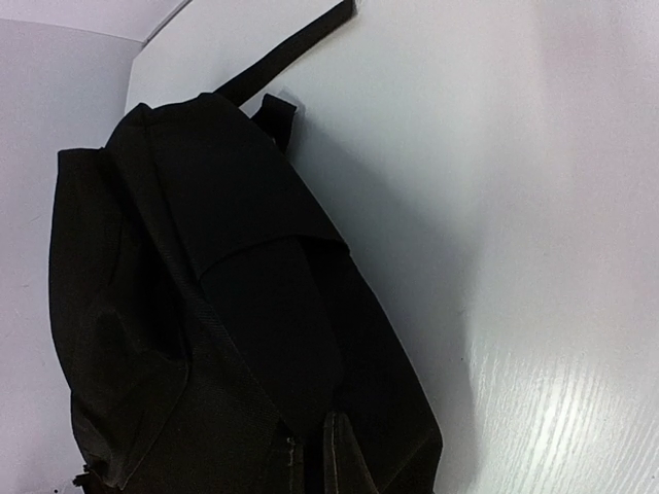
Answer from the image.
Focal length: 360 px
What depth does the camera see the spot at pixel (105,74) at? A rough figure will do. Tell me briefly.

The camera is 54 centimeters from the spot at pixel (105,74).

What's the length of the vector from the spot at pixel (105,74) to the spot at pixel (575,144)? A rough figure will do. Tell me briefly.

approx 73 centimeters

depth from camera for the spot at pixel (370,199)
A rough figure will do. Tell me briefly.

I'd estimate 20 centimeters.

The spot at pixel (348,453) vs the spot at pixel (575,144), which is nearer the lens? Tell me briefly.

The spot at pixel (348,453), it seems.

